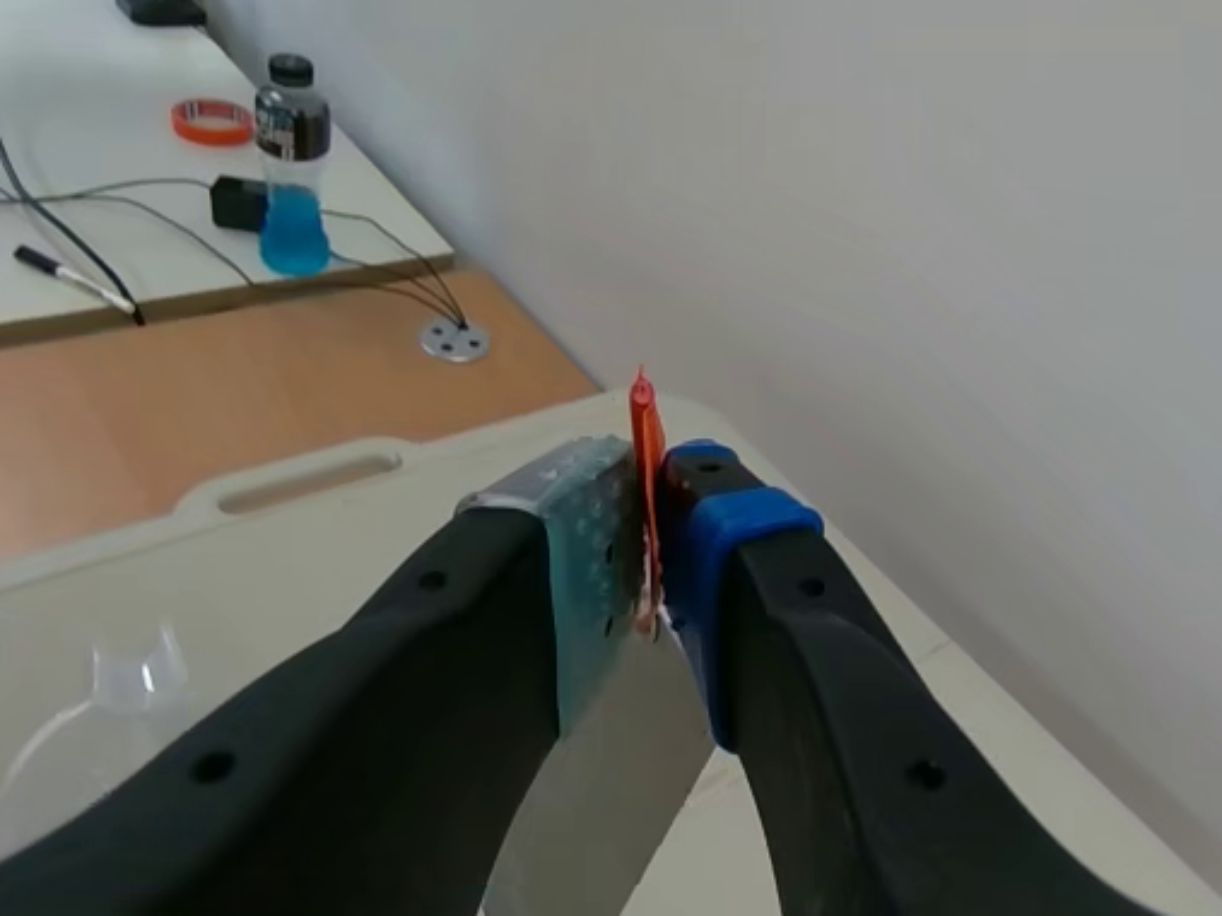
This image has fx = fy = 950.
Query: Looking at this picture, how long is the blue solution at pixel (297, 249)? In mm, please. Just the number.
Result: 92
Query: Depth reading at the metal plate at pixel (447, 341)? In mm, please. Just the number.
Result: 1000
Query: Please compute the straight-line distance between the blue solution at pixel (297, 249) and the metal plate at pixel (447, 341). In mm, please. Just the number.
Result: 185
